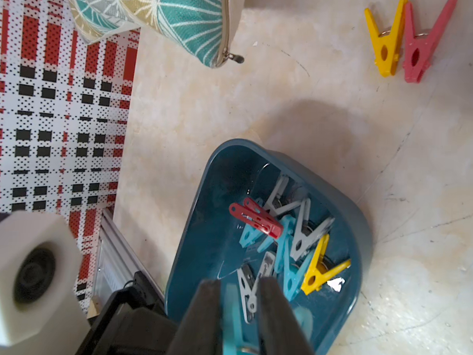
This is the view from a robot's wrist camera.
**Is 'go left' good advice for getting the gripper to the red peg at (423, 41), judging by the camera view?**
no

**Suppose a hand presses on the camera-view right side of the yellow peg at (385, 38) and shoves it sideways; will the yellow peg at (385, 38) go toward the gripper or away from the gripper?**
toward the gripper

